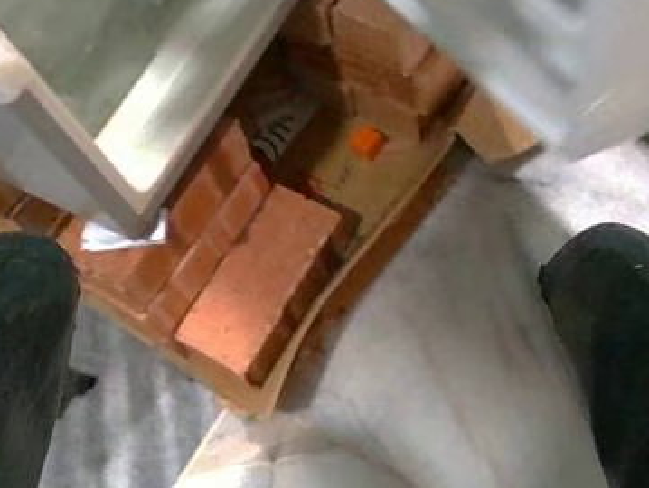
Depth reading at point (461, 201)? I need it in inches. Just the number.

33.0

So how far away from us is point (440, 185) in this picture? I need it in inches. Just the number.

33.4

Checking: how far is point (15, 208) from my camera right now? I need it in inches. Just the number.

31.7

